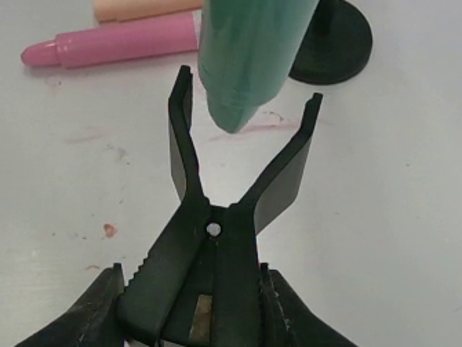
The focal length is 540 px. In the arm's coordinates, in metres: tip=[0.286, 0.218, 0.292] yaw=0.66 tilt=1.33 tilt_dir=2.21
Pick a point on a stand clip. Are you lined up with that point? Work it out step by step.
Stand clip: pixel (200, 271)
Going straight down, the gripper lands at: (196, 283)
Gap right in the image ≈ 0.001 m
Gap up in the image ≈ -0.004 m
Image right, in the arm's axes = (cos(yaw), sin(yaw)) = (cos(0.66), sin(0.66)) = (0.790, 0.613)
Image up, in the arm's axes = (-sin(yaw), cos(yaw)) = (-0.613, 0.790)
Move = gap right · image right + gap up · image up = 0.001 · (0.790, 0.613) + (-0.004) · (-0.613, 0.790) = (0.003, -0.003) m
New position = tip + move = (0.286, 0.218) + (0.003, -0.003) = (0.289, 0.215) m
Distance to move = √(0.003² + (-0.003)²) = 0.004 m
Lined up (within 0.02 m)? 0.004 < 0.02, so yes
